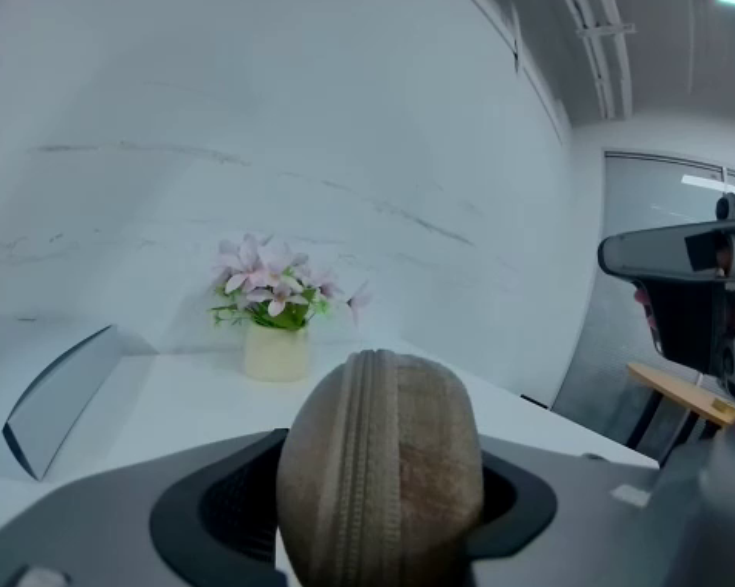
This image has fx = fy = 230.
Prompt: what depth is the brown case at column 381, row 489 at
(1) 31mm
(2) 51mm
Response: (2) 51mm

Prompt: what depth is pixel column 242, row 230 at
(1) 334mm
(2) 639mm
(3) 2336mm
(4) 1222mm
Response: (1) 334mm

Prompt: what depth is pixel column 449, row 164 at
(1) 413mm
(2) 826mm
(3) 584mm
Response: (3) 584mm

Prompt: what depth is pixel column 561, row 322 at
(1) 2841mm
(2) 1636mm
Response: (2) 1636mm

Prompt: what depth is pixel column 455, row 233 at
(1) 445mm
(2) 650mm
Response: (2) 650mm

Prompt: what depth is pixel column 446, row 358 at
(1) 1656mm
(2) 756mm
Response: (2) 756mm

